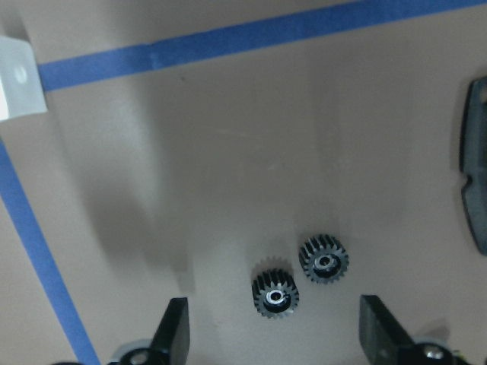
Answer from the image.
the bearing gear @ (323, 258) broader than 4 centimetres No
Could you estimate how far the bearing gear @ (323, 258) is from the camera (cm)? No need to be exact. 17 centimetres
